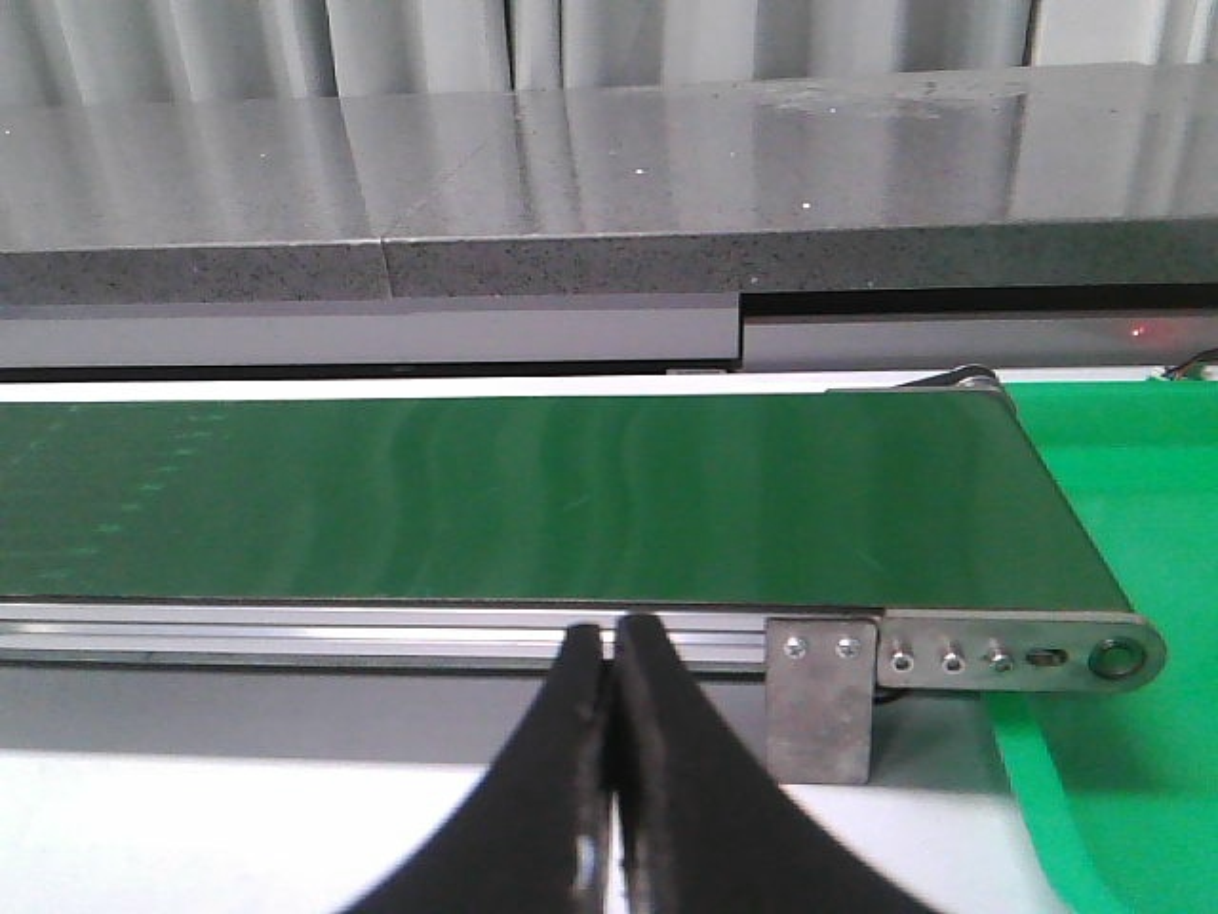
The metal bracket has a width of 0.033 m.
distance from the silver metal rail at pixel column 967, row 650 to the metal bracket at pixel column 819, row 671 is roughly 0.044 m
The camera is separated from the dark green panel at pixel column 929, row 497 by 0.338 m.
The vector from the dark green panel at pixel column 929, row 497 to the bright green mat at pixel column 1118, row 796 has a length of 0.110 m.
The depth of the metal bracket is 0.294 m.
